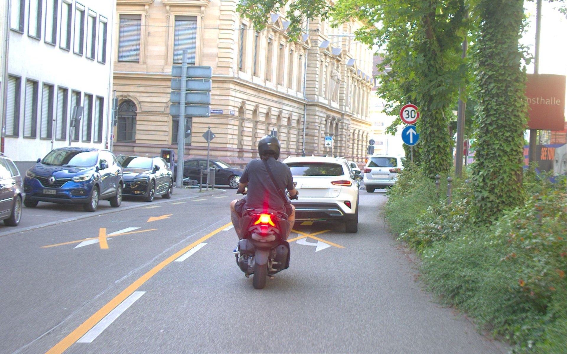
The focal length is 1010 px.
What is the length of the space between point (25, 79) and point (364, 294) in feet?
82.8

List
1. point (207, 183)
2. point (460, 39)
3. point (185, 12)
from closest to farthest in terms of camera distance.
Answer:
point (460, 39) < point (207, 183) < point (185, 12)

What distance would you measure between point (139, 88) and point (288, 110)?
14.7m

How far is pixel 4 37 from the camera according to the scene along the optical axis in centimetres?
3141

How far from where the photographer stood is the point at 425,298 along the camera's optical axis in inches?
424

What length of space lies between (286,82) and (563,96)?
145ft

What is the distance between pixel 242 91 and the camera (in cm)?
5775

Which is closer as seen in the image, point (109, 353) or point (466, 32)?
point (109, 353)

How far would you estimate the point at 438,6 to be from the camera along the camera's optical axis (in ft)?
71.9

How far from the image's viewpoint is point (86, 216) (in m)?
23.2

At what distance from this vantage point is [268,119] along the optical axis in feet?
211

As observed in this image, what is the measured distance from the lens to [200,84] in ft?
144

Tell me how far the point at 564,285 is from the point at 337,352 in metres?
1.95

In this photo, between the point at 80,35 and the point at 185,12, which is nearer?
the point at 80,35

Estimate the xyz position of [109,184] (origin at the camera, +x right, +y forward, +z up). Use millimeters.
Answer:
(-4469, 26322, -285)

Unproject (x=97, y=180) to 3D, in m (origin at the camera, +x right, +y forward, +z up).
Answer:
(-4.63, 25.38, -0.18)

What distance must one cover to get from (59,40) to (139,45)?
21839 mm

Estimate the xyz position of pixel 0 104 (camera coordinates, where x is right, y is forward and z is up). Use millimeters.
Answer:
(-8730, 31427, 2124)

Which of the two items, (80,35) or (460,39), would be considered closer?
(460,39)

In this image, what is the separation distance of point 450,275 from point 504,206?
7.94 ft

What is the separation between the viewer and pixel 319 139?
78.6 meters

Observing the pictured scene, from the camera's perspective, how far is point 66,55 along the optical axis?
3789cm

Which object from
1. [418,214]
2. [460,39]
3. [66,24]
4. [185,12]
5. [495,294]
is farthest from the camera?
[185,12]
